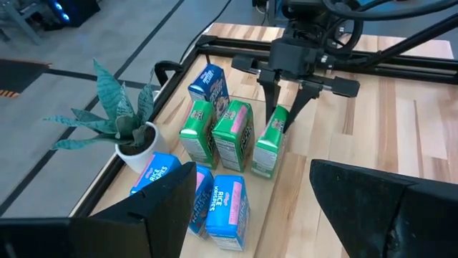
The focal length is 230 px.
Operator: Moving the gripper left: does that take it away from the blue cereal box @ x=227, y=218?
A) Yes
B) No
Robot: B
Operator: Is the green cereal box @ x=232, y=131 past the 0.5 metres mark from the gripper's fingertips when measured in a straight line?
A) No
B) Yes
Robot: A
Operator: The green cereal box @ x=232, y=131 remains still. In the picture, must the blue cereal box @ x=227, y=218 travel down or up to get to it?
A) down
B) up
Robot: B
